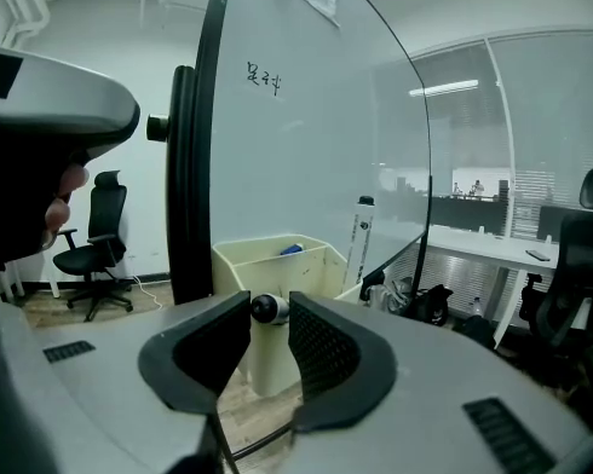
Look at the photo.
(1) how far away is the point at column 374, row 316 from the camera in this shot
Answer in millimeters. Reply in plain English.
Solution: In this image, the depth of the point at column 374, row 316 is roughly 86 millimeters.
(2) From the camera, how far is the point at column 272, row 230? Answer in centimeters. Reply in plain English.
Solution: The estimated depth of the point at column 272, row 230 from the camera is 21.0 centimeters.
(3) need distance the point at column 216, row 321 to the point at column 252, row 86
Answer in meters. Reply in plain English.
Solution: The straight-line distance between the point at column 216, row 321 and the point at column 252, row 86 is 0.210 meters.
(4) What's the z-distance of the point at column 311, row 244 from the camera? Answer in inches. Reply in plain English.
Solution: Seen from the camera, the point at column 311, row 244 lies at a depth of 8.7 inches.
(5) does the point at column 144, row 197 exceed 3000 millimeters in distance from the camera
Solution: Nope.
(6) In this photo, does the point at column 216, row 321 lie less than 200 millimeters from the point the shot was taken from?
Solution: Yep.
